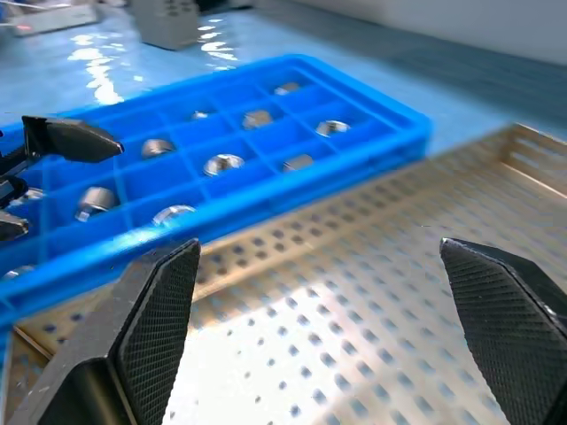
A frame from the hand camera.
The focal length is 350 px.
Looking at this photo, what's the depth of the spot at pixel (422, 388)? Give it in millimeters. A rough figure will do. About 188 millimeters.
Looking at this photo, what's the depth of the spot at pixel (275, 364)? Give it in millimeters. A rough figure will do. About 205 millimeters.
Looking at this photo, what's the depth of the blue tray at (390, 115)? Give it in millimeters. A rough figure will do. About 308 millimeters.
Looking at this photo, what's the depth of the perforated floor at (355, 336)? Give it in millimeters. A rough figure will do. About 213 millimeters.
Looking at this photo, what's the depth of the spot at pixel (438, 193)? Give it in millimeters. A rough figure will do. About 297 millimeters.
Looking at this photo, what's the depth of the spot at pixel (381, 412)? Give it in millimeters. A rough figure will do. About 181 millimeters.
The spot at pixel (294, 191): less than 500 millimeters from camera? Yes.
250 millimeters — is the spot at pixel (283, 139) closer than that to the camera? No.
